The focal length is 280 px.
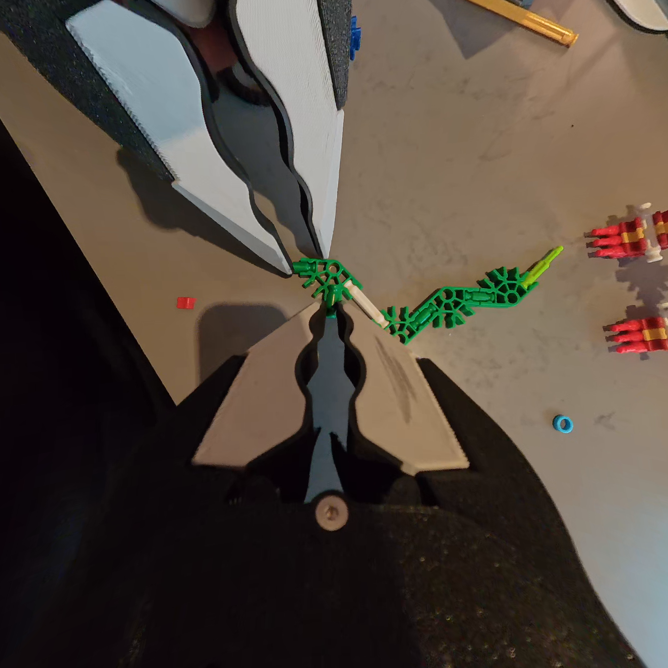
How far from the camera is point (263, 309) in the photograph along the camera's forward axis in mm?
158

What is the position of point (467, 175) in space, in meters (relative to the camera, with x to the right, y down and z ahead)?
(0.082, -0.098, 0.173)

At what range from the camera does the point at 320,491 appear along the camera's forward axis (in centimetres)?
15.0

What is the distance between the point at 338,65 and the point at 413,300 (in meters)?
0.11

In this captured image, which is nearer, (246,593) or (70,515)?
(246,593)

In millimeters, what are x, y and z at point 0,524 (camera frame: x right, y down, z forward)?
(-153, 87, 128)

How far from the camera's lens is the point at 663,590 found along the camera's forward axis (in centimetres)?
15.5

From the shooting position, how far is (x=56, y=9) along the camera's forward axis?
0.07 m

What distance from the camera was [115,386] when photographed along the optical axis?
6.87 inches

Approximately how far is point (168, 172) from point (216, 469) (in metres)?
0.10

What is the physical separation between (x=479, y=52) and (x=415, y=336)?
19.1cm

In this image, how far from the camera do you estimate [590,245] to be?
17.3 centimetres

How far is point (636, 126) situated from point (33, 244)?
381mm

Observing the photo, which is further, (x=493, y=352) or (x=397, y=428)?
(x=493, y=352)

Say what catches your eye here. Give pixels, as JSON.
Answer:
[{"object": "dark green rod", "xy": [334, 294]}]

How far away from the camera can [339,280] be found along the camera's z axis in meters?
0.16

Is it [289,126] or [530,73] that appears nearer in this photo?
[289,126]

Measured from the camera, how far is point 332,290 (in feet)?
0.51
